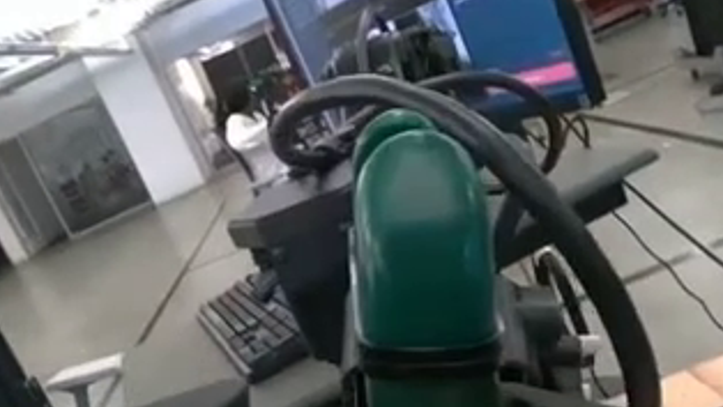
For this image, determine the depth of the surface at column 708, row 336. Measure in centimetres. That's 238.8 cm.
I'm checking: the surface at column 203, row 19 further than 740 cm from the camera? Nope
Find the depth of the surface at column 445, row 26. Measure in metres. That's 0.940 m.
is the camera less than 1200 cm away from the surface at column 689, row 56 Yep
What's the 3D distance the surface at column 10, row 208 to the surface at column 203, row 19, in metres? Roughly 1.730 m.
